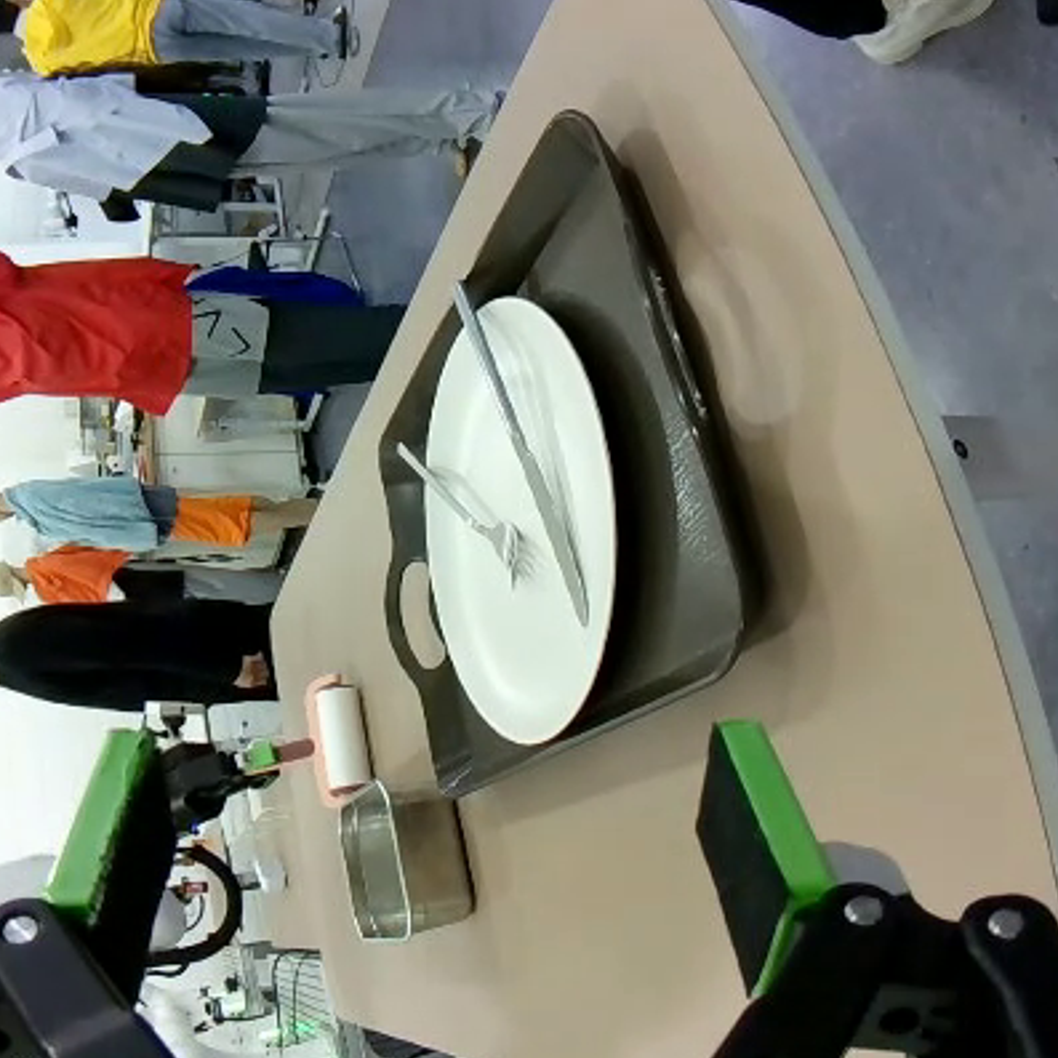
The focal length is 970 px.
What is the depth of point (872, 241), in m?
1.38
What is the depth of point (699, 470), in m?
0.41
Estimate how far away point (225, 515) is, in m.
4.58
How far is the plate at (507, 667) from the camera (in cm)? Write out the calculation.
Physical span: about 25.2 cm
Opposite edges: (521, 299), (521, 742)
Span in pixels = 742 - 299 = 443 px
Depth = focal length * physical span / span in pixels = 970 * 25.2 / 443 = 55.2 cm
